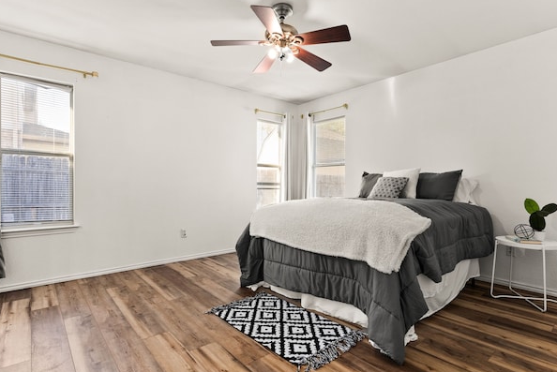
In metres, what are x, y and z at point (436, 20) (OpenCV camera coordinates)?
(1.39, -1.46, 2.68)

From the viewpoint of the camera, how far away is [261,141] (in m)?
5.14

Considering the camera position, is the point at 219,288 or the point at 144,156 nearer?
the point at 219,288

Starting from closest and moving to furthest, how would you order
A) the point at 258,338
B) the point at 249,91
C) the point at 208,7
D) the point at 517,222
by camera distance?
1. the point at 258,338
2. the point at 208,7
3. the point at 517,222
4. the point at 249,91

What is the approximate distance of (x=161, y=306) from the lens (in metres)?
2.56

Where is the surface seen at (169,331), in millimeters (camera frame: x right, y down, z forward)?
(-749, 999, 2134)

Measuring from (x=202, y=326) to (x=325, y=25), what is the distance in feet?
8.94

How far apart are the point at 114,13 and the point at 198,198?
2.35m

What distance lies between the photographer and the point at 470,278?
9.95ft

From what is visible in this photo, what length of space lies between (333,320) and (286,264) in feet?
1.93

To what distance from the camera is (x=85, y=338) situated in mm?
2059

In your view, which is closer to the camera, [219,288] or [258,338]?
[258,338]

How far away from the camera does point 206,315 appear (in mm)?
2375

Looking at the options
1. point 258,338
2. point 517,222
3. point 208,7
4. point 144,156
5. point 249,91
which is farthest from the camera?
point 249,91

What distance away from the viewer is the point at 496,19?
266 cm

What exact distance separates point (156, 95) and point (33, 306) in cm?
258

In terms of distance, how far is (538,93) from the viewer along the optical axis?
290 centimetres

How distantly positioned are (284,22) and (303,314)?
8.14ft

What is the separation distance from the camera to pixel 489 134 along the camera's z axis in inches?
127

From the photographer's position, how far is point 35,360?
1.82 meters

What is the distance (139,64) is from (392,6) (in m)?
2.92

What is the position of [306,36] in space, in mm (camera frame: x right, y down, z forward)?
(219, -1175, 2417)
